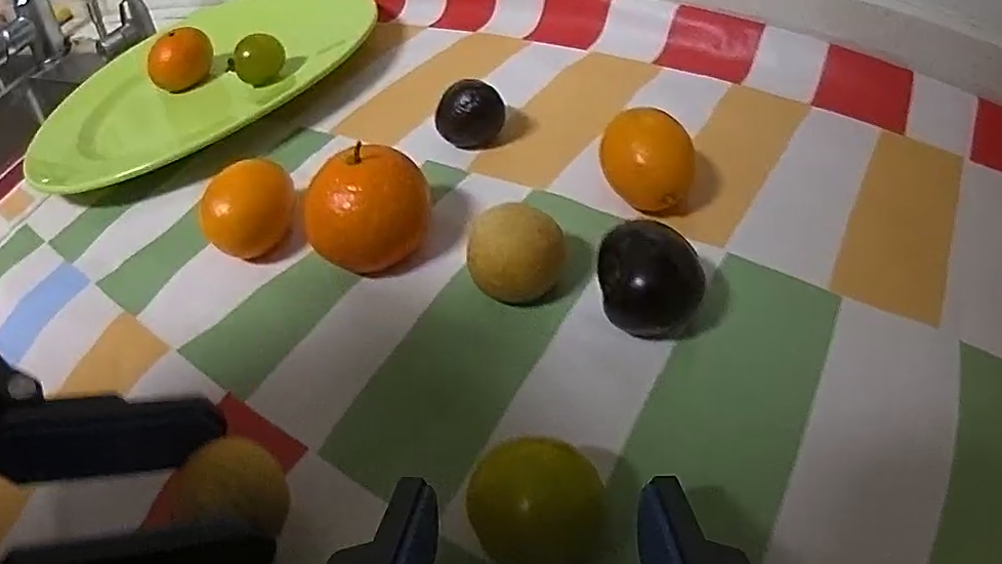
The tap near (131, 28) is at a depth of 37.8 cm.
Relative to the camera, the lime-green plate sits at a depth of 28.8 cm.
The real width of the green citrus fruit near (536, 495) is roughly 2.9 cm.
